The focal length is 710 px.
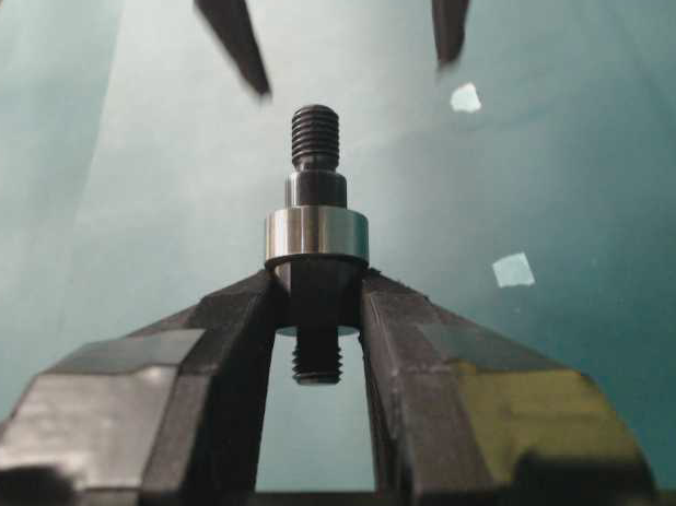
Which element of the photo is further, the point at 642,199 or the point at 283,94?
the point at 283,94

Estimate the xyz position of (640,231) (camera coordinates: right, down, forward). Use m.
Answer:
(0.100, -0.007, 0.236)

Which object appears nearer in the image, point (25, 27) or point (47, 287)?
point (47, 287)

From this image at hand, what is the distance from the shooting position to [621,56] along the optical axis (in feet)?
0.939

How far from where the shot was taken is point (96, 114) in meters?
0.383

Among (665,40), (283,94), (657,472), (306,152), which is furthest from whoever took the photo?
(283,94)

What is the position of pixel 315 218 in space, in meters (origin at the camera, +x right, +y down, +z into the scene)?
(-0.005, -0.008, 0.158)

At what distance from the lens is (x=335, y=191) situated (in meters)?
0.163

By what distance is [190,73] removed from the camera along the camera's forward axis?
0.378 metres

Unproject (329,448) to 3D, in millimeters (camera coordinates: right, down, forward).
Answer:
(-3, 62, 224)

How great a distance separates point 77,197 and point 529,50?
22.0cm

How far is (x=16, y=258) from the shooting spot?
331 millimetres

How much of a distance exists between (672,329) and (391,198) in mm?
112

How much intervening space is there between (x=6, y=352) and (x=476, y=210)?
0.660ft

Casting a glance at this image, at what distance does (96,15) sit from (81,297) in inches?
9.24

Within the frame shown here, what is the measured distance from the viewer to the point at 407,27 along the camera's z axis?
1.121 ft

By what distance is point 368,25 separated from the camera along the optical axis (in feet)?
1.159

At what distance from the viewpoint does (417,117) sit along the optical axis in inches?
11.90

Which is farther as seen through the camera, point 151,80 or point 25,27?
point 25,27

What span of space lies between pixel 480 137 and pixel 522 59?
46 mm

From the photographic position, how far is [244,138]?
0.330 metres

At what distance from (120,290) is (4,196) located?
0.116m

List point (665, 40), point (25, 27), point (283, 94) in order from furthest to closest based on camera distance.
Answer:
point (25, 27)
point (283, 94)
point (665, 40)
